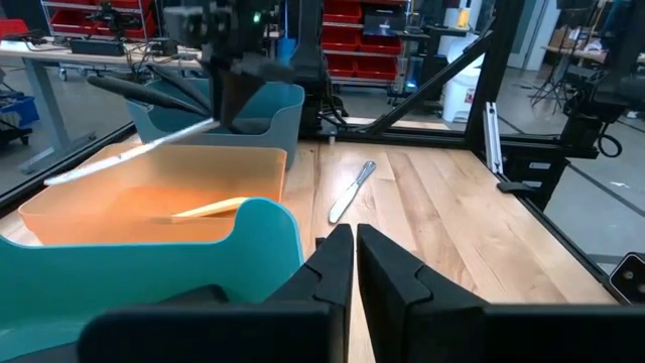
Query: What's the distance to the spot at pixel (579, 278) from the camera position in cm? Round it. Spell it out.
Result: Thirty-seven centimetres
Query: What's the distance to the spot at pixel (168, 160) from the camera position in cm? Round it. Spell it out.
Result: Forty-eight centimetres
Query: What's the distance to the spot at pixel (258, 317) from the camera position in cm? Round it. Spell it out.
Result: Three centimetres
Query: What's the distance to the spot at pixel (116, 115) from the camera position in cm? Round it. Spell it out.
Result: Two hundred ninety-nine centimetres
